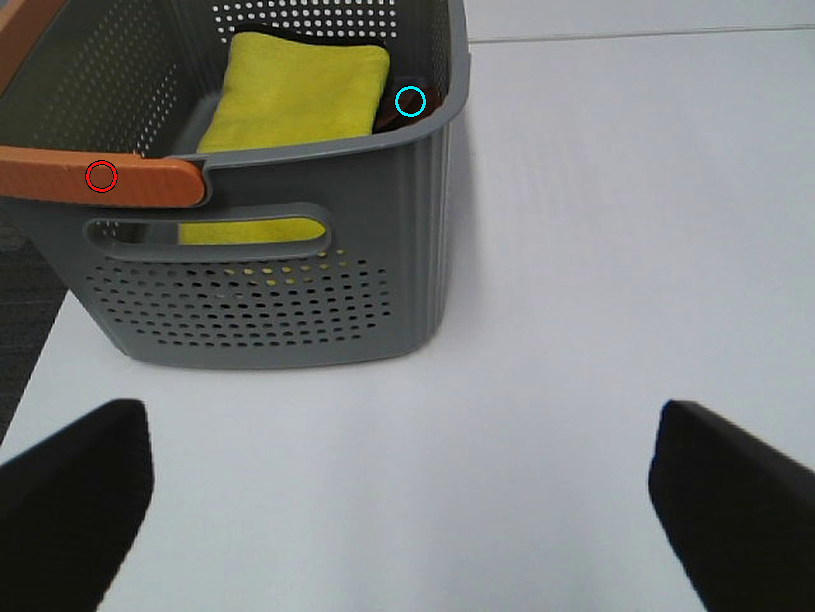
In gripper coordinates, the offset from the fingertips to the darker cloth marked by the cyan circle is 0.011 m to the right, 0.024 m up and 0.439 m forward.
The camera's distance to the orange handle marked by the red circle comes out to 0.256 m.
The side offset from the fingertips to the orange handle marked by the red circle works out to 0.121 m to the left.
